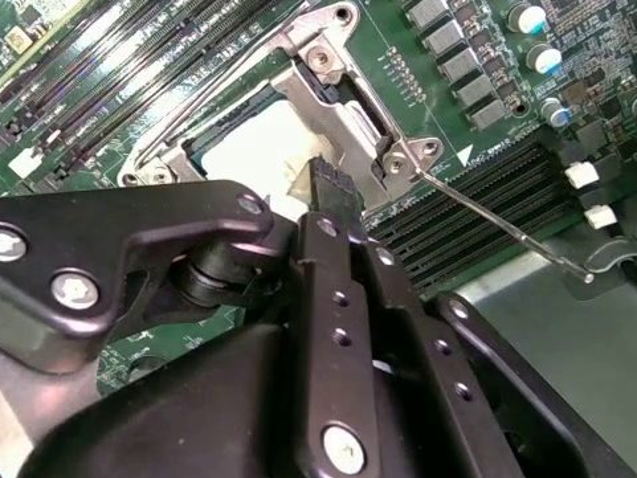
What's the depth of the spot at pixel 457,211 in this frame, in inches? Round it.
8 in.

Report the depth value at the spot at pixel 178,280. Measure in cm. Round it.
11 cm.

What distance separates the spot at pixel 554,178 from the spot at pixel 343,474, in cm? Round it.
16 cm.

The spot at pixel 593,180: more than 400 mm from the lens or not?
No.

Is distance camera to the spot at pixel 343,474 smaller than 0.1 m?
Yes.

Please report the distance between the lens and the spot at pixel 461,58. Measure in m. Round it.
0.17 m.

